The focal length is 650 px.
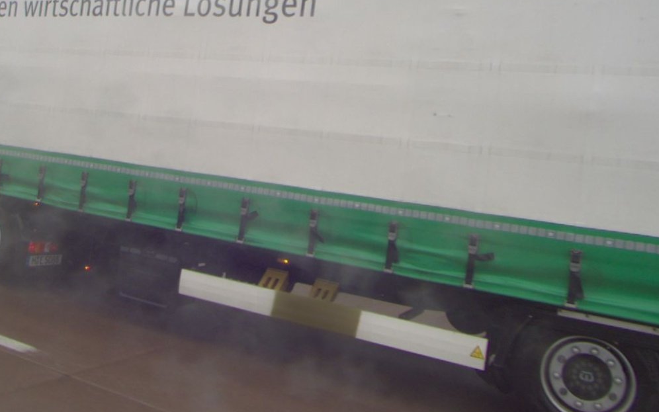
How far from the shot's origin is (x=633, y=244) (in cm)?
431

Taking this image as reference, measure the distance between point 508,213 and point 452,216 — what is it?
37 cm

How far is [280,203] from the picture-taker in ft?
17.4

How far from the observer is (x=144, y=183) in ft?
18.2

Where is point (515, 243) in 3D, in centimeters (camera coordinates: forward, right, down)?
(468, 122, 23)

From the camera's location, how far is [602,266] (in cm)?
446

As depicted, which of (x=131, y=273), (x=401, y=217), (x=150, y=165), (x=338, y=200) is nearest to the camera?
(x=401, y=217)

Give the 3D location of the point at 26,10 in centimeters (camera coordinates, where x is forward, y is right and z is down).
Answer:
(610, -304, -189)

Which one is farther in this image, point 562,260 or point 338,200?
point 338,200

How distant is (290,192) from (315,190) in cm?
21

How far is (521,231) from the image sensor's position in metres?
4.49

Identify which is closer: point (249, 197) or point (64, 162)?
point (249, 197)

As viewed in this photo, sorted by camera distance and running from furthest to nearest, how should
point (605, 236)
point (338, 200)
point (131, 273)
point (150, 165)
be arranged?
point (131, 273) → point (150, 165) → point (338, 200) → point (605, 236)

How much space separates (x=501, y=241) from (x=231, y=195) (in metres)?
2.14

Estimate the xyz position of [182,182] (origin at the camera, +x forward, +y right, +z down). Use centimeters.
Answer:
(541, -124, -19)

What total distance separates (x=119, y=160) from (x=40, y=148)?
0.97 m

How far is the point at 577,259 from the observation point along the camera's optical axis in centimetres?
452

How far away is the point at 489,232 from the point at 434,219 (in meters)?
0.36

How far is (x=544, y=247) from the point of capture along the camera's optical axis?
4602 millimetres

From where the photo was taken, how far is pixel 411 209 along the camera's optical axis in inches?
197

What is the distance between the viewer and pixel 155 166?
5550mm

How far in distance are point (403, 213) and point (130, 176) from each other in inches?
97.6

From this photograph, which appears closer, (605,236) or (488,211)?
(605,236)
